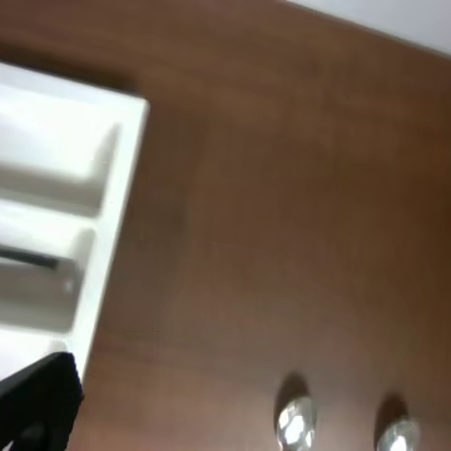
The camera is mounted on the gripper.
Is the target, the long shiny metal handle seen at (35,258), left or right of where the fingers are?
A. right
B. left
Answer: B
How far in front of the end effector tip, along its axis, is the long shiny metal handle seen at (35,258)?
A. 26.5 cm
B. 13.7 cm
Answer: A
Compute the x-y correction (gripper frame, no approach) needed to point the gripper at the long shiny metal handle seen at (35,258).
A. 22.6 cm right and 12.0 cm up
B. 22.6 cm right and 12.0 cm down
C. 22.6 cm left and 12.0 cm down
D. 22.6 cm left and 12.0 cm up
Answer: C
